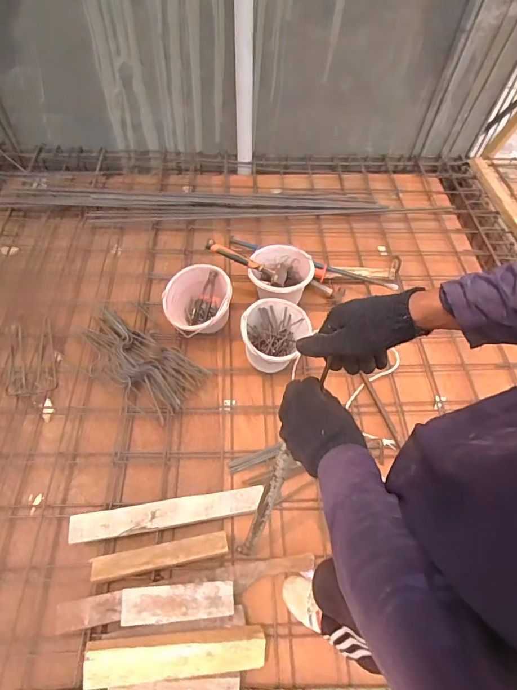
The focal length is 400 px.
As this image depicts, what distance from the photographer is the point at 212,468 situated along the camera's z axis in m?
1.254

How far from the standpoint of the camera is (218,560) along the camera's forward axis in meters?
1.114

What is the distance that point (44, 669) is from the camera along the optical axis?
3.167ft

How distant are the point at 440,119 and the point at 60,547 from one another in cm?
262.0

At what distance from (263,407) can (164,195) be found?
4.002ft

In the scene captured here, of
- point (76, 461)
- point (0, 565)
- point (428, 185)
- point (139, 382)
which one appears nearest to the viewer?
point (0, 565)

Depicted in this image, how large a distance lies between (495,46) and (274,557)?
2443 mm

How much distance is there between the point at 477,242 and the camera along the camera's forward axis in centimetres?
197.2

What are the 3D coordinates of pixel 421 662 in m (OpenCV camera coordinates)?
(0.096, 0.186, 0.236)

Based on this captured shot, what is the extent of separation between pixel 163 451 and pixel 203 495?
8.76 inches

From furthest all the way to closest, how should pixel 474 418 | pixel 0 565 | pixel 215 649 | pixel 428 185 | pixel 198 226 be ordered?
pixel 428 185 > pixel 198 226 > pixel 0 565 > pixel 215 649 > pixel 474 418

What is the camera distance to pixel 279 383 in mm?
1478

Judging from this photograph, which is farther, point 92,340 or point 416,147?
point 416,147

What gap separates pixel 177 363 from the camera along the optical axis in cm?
140.2

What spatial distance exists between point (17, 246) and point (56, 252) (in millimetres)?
185

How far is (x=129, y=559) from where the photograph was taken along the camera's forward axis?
1.007 meters

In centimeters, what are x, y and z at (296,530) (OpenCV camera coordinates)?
(11.1, 54.4, 118.1)

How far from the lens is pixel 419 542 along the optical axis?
0.325 m

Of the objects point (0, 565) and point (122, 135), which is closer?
point (0, 565)

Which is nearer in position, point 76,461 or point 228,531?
point 228,531

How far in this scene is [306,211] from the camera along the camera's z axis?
196.5 centimetres

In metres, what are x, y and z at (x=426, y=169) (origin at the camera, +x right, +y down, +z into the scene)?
(0.959, -1.001, 2.307)

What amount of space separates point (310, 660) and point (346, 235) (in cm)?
162.5
